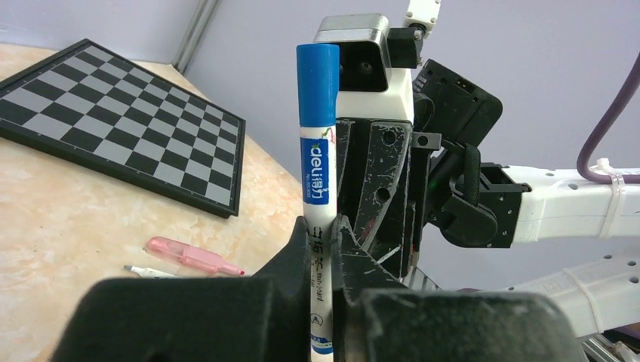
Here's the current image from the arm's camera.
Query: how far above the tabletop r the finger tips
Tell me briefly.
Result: To bring its tips level with the tabletop, the hand must descend 0.244 meters.
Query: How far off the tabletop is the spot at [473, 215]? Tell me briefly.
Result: Relative to the tabletop, the height of the spot at [473, 215] is 0.260 meters.
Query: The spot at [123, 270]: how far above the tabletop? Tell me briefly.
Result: The spot at [123, 270] is 0.000 meters above the tabletop.
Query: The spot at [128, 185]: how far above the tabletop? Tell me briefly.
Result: The spot at [128, 185] is 0.000 meters above the tabletop.
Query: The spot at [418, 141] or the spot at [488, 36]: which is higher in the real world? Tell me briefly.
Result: Of the spot at [418, 141] and the spot at [488, 36], the spot at [488, 36] is higher.
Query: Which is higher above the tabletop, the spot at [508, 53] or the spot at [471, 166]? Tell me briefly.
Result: The one that's higher is the spot at [508, 53].
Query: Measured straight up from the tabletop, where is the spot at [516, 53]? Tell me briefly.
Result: Measured up from the tabletop, the spot at [516, 53] is at 0.439 meters.
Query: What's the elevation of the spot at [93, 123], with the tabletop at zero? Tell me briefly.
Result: Relative to the tabletop, the height of the spot at [93, 123] is 0.020 meters.
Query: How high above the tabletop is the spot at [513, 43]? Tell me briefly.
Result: Relative to the tabletop, the height of the spot at [513, 43] is 0.448 meters.
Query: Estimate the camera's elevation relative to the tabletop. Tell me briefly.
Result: The camera is 0.319 meters above the tabletop.
